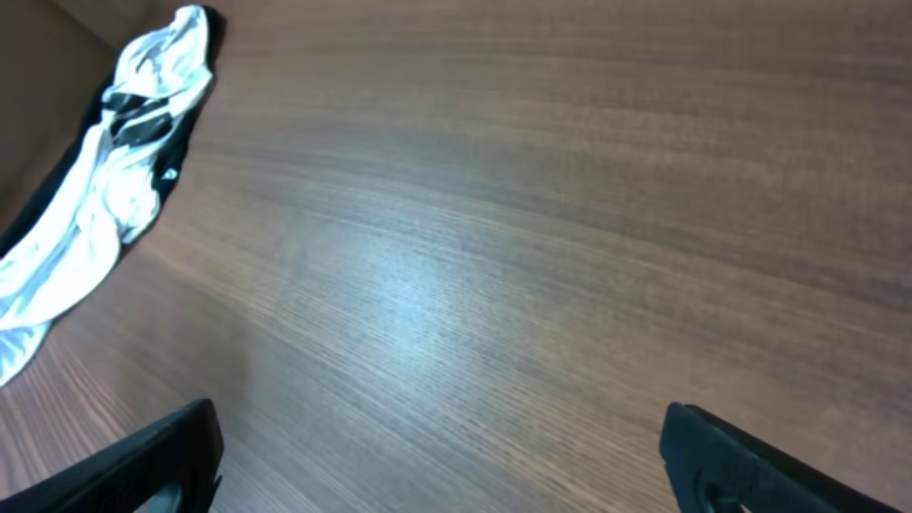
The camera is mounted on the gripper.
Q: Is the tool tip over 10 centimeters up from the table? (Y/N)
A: Y
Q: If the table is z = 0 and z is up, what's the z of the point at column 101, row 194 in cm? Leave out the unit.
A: 2.6
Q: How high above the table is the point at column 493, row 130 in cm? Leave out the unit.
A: 0.0
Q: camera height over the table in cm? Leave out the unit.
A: 26.9
